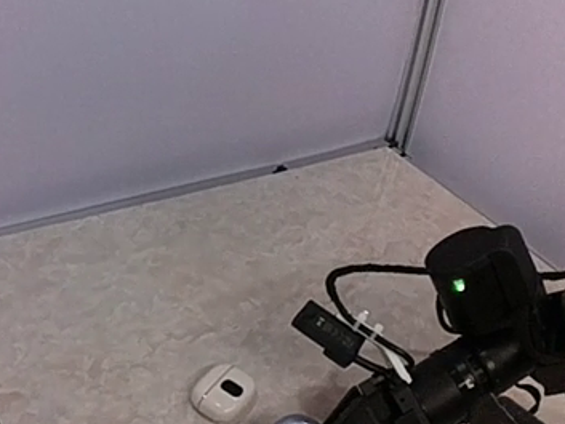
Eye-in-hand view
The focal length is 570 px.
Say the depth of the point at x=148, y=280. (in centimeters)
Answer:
57.5
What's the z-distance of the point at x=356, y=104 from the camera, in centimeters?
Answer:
87.2
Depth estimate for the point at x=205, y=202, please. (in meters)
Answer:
0.703
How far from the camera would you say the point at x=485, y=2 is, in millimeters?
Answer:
765
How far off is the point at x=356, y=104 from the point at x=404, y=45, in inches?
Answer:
4.9
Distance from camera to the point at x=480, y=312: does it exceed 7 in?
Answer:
yes
